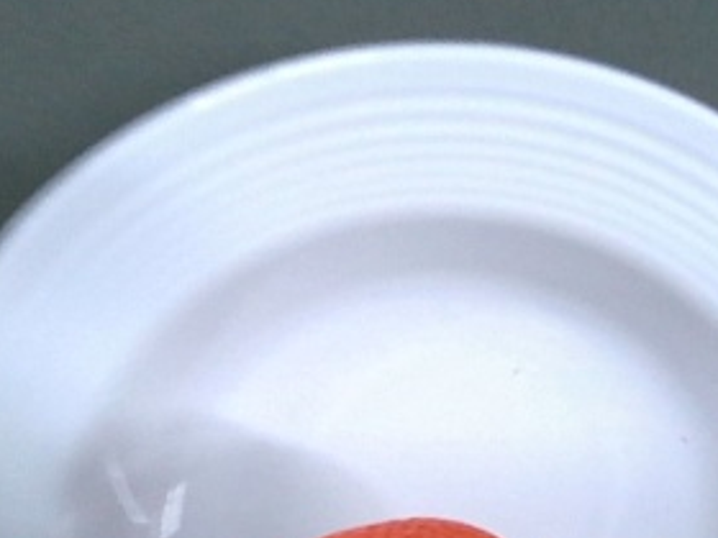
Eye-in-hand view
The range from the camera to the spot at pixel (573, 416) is 8.3 in.
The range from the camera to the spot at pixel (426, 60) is 7.5 in.
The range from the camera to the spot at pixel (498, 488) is 8.4 in.
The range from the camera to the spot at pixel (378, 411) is 8.4 in.
